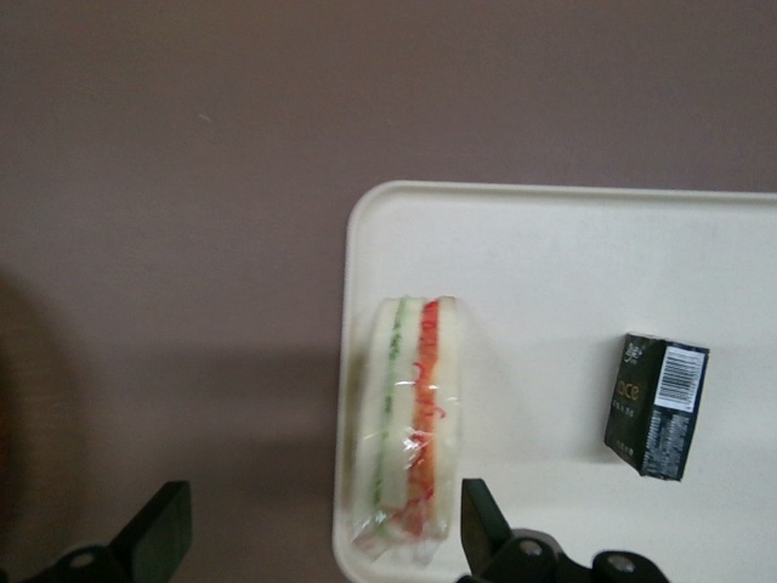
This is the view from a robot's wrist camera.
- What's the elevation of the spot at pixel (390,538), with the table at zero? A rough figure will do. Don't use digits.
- Three inches
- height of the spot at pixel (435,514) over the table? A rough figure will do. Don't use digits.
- Four inches
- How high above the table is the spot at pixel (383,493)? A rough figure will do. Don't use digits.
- Three inches
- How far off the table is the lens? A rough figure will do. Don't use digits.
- Twelve inches
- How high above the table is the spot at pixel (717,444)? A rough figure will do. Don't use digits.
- Zero inches
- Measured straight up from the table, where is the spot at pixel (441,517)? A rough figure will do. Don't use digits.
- Three inches
